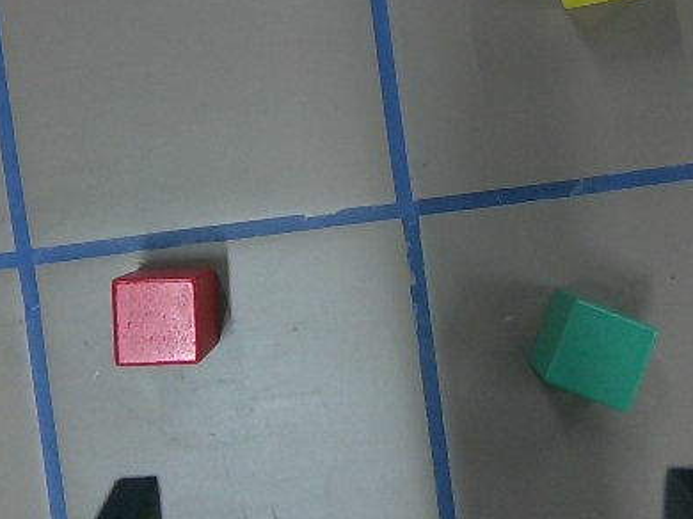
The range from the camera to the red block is forty-six centimetres.
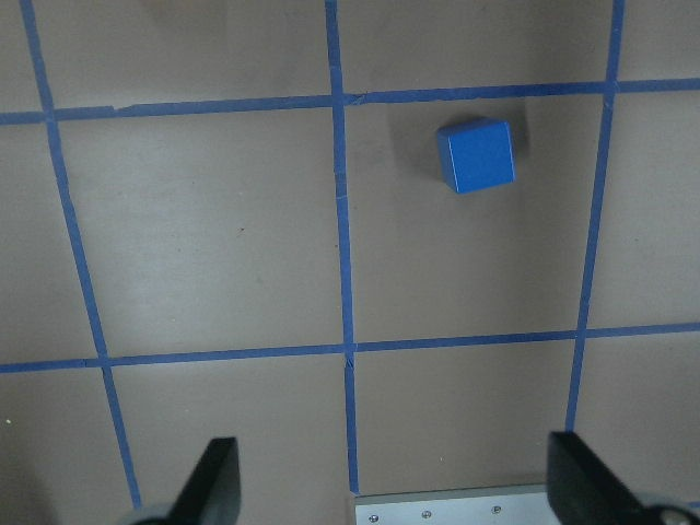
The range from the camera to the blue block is forty centimetres.
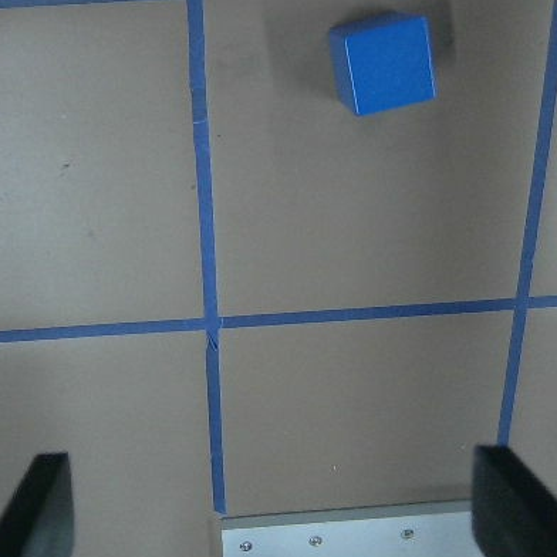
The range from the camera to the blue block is thirty-nine centimetres.
